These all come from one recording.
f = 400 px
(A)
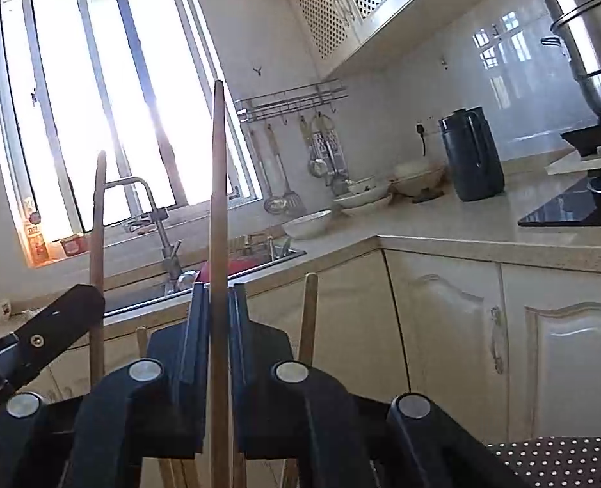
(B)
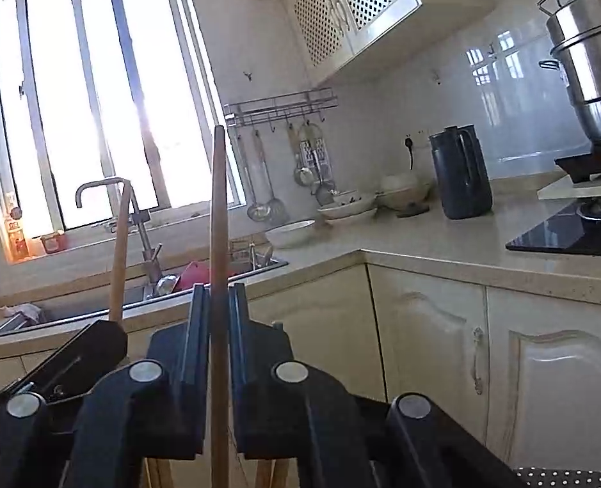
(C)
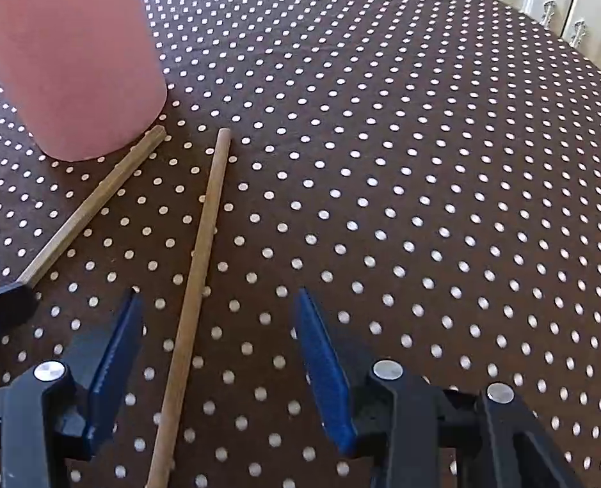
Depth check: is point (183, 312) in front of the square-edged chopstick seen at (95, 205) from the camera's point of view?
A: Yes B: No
A: Yes
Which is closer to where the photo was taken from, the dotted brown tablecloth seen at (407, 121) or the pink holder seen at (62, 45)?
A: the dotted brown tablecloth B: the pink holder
B: the pink holder
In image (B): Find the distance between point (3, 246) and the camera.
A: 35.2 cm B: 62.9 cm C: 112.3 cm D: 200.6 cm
C: 112.3 cm
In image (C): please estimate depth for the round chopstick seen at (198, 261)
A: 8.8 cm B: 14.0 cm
B: 14.0 cm
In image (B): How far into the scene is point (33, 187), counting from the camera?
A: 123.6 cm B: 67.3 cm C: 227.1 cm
A: 123.6 cm
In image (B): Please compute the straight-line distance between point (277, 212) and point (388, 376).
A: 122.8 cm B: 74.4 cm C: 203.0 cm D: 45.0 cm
B: 74.4 cm
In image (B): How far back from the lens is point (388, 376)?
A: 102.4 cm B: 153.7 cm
A: 102.4 cm
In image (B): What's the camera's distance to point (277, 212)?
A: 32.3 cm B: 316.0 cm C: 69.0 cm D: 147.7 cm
D: 147.7 cm
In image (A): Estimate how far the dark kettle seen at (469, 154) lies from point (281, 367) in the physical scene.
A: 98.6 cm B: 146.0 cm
A: 98.6 cm
